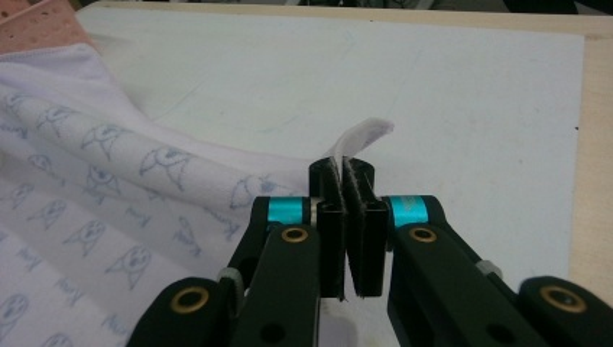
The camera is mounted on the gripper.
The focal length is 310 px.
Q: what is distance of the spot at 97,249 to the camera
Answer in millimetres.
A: 218
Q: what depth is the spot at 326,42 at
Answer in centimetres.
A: 33.9
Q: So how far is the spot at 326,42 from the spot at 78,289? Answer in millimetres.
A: 308
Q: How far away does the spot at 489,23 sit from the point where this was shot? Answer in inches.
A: 12.2
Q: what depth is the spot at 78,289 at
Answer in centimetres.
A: 20.1
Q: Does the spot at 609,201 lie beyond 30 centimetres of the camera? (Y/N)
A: N.
